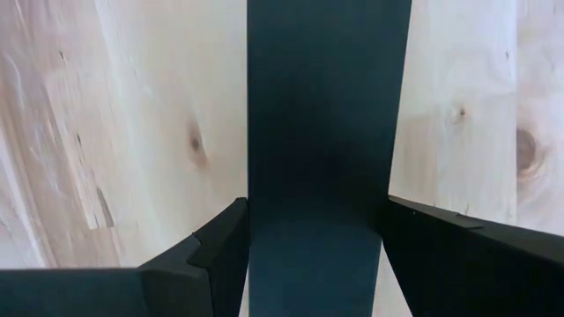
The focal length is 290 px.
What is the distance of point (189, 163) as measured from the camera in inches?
6.82

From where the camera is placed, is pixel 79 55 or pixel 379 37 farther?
pixel 79 55

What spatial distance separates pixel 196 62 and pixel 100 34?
0.188ft

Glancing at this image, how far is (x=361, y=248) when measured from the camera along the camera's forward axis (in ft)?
0.345

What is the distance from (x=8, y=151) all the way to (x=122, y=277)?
213 mm

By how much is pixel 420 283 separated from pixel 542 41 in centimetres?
15.2

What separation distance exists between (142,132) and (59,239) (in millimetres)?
97

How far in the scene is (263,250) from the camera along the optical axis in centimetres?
10.5

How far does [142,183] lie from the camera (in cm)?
17.8

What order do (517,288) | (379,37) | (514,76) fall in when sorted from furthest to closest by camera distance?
(514,76) > (379,37) > (517,288)

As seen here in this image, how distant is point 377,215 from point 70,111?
7.25 inches

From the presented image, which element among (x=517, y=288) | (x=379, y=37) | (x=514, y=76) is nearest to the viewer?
(x=517, y=288)

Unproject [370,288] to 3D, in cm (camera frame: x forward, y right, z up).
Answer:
(11.1, 3.4, -5.0)

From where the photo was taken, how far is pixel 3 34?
6.48 inches

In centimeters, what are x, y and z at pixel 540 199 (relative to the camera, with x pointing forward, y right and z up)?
(16.5, 15.0, -2.3)

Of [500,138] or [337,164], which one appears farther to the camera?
[500,138]

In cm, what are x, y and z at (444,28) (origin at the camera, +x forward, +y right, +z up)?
(14.9, 8.5, 7.0)

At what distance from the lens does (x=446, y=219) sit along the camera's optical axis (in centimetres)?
7.2

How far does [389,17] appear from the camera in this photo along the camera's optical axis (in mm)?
84

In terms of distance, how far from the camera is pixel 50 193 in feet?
0.601

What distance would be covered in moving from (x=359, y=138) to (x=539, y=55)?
133 mm

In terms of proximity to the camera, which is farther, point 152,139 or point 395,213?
point 152,139

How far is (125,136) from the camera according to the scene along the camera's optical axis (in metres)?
0.172
